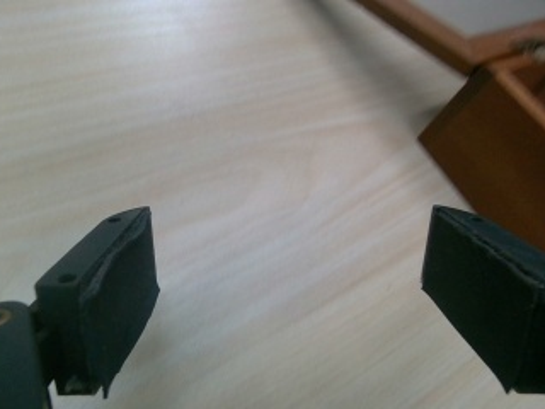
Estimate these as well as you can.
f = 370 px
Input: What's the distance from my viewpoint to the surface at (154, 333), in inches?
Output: 4.9 in.
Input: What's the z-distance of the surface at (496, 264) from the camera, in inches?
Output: 2.9 in.
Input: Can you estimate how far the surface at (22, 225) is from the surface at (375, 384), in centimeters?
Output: 14.0 cm.
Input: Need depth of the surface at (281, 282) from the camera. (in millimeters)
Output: 144 mm.
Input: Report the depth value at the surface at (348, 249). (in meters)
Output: 0.158 m.
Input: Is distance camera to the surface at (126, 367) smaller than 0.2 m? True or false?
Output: True.
